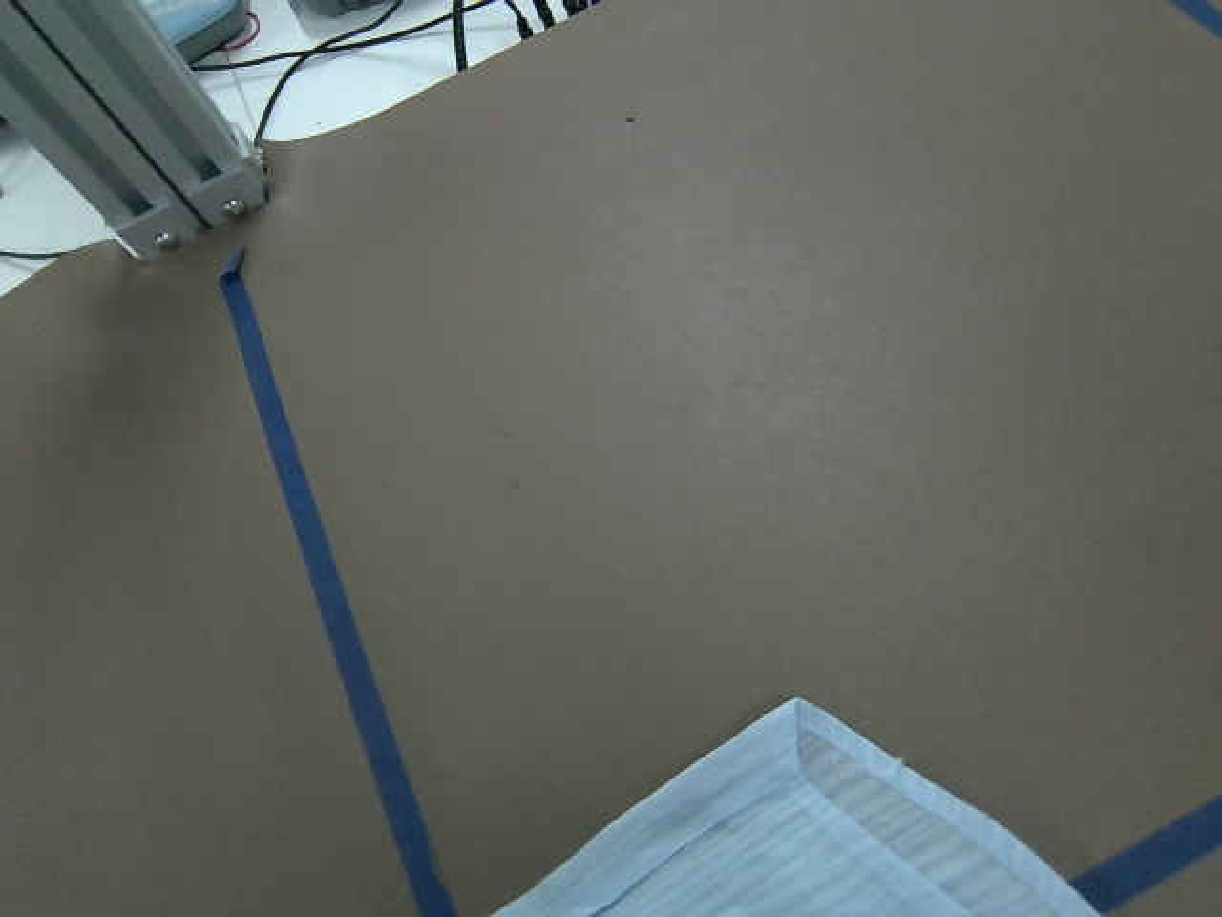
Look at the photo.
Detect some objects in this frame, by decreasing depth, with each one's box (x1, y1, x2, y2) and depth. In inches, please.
- blue tape strip: [220, 248, 454, 917], 10.6 in
- light blue cloth: [498, 699, 1096, 917], 9.6 in
- blue tape strip: [1071, 795, 1222, 913], 8.9 in

